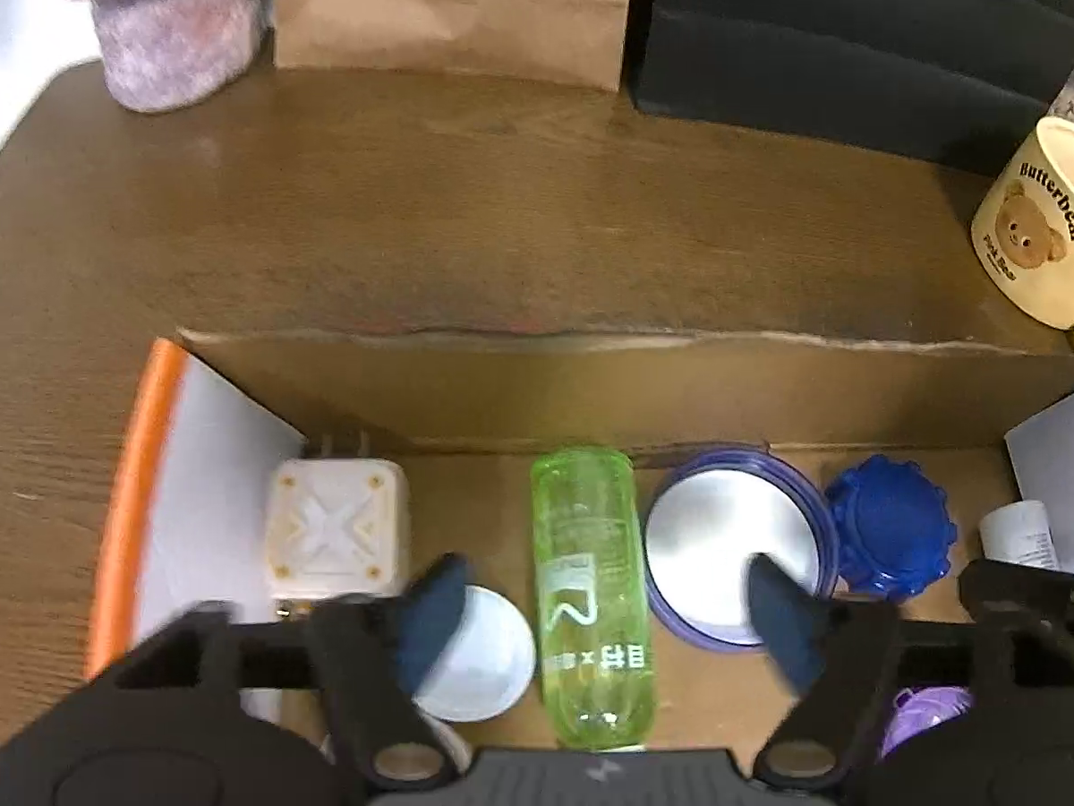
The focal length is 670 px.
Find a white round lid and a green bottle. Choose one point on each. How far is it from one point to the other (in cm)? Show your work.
White round lid: at (473, 656), depth ≈ 17.9 cm
Green bottle: at (592, 594), depth ≈ 18.2 cm
Gap across the image ≈ 3.9 cm
Depth gap = 18.2 - 17.9 = 0.3 cm
Distance = sqrt(gap across the image^2 + depth gap^2) = sqrt(3.9^2 + 0.3^2) = 3.9 cm
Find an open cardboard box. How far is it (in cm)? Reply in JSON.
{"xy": [612, 361], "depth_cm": 18.8}
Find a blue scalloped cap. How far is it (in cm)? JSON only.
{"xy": [885, 540], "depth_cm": 21.4}
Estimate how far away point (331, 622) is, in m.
0.09
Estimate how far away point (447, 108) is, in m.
0.32
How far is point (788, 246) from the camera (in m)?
0.30
